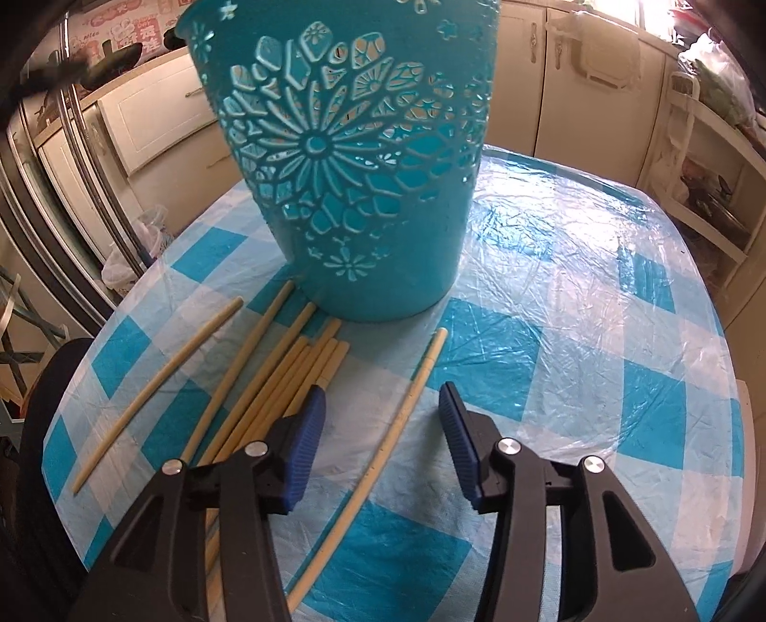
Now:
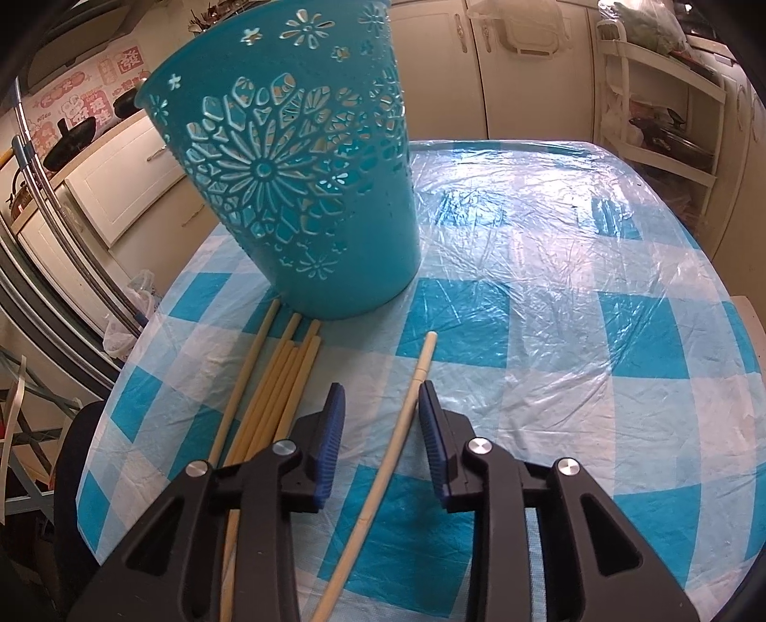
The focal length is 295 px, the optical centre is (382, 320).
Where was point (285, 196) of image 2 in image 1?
[333, 182]
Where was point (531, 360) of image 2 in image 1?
[547, 420]
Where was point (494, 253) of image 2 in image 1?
[532, 290]
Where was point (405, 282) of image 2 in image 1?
[435, 298]
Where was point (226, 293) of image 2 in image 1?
[237, 257]
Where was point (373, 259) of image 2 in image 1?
[412, 271]
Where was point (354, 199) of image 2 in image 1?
[413, 204]
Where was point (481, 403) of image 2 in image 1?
hidden
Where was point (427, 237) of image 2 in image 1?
[466, 251]
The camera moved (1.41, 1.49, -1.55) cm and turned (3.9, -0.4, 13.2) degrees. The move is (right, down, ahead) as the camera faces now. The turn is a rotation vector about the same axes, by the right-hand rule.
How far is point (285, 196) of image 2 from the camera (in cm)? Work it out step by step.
In image 1: (333, 182)
Lens distortion: too large to triangulate
Estimated depth ≈ 10.3 cm
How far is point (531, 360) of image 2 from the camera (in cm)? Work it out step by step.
In image 1: (547, 420)
Lens distortion: too large to triangulate
Estimated depth ≈ 12.6 cm
